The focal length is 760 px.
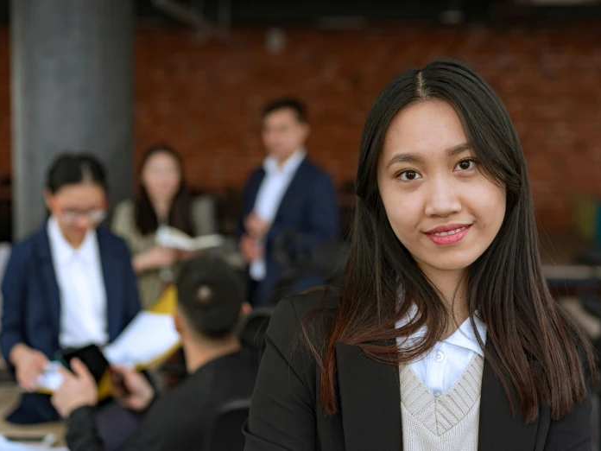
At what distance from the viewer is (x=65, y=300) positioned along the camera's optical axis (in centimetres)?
251

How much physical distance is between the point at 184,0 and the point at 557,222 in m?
5.52

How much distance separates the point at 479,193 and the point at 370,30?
9.59m

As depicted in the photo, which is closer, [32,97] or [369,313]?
[369,313]

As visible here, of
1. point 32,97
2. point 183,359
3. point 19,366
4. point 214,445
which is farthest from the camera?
point 32,97

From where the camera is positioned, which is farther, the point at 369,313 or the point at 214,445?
the point at 214,445

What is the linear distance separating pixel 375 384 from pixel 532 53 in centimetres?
989

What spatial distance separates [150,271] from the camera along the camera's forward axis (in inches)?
135

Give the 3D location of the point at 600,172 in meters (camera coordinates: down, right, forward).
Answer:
(-0.71, 3.98, 10.10)

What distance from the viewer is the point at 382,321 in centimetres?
104

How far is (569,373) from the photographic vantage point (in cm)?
103

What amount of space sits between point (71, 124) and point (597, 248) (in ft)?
17.9

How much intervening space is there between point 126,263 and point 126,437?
78 centimetres

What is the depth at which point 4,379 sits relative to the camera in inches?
99.6

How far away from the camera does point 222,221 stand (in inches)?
290

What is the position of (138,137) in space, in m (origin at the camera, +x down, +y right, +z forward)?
(-1.20, -2.22, 10.40)

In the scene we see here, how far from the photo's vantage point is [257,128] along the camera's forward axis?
405 inches

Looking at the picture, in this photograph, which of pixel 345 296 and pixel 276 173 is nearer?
pixel 345 296

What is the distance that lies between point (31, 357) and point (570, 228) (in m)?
8.85

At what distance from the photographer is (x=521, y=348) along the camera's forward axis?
1039 mm

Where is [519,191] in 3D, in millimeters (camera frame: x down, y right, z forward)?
(-47, 299, 1037)

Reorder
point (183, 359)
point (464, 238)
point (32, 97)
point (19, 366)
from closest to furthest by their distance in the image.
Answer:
point (464, 238), point (19, 366), point (183, 359), point (32, 97)

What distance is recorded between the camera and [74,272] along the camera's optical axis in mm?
2551
